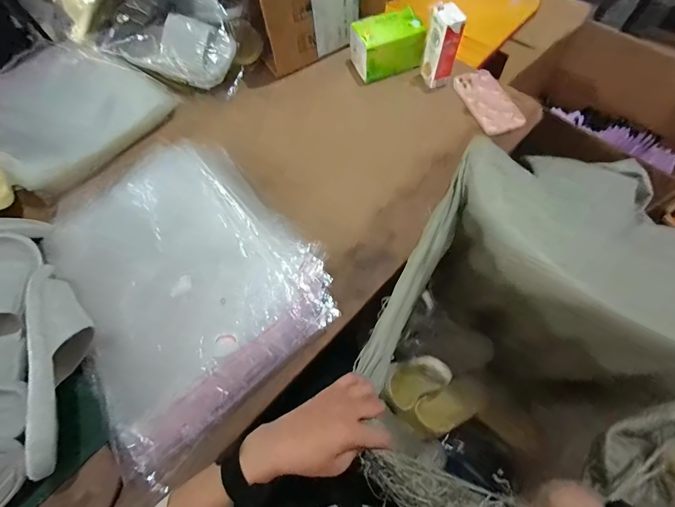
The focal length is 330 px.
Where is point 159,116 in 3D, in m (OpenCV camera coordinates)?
(-0.366, -0.281, 0.670)

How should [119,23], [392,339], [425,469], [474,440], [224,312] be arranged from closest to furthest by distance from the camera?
[425,469] < [392,339] < [224,312] < [119,23] < [474,440]

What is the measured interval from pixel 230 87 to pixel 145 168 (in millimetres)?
255

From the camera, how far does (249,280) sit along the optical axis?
1.605 ft

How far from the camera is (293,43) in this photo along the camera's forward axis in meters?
0.66

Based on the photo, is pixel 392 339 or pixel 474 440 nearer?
pixel 392 339

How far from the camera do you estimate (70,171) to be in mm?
628

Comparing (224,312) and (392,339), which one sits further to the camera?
(224,312)

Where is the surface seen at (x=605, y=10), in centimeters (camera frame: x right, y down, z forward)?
(127.7, -115.5, 155.1)

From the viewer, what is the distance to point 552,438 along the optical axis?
2.322ft

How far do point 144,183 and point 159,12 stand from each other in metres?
0.34

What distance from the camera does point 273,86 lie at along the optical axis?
2.366 feet

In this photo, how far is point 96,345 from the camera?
0.47 metres

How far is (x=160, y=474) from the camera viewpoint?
42.1 centimetres

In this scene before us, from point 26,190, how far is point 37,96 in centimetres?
21.4

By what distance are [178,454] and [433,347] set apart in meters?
0.54

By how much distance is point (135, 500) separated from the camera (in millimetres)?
416

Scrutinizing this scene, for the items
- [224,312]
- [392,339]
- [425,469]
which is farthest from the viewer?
[224,312]

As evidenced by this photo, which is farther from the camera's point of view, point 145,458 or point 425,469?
point 145,458

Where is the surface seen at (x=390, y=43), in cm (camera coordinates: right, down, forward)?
(10.2, -40.5, 63.1)

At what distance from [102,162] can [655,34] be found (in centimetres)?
198.5

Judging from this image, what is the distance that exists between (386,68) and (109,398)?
2.464 ft

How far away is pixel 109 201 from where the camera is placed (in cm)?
58.3
